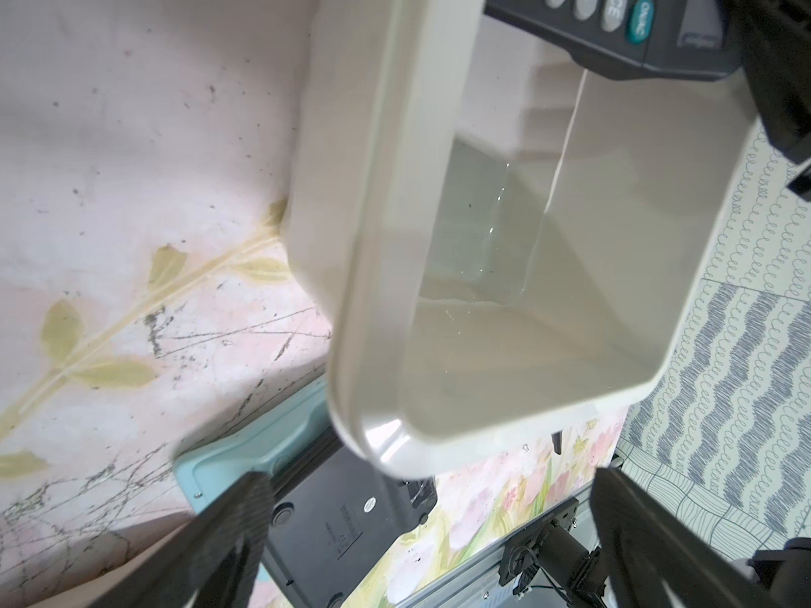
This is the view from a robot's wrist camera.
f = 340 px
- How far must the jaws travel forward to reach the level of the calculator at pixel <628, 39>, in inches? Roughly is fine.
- 5 inches
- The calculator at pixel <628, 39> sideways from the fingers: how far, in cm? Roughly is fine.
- 9 centimetres to the right
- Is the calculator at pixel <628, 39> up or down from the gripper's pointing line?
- up
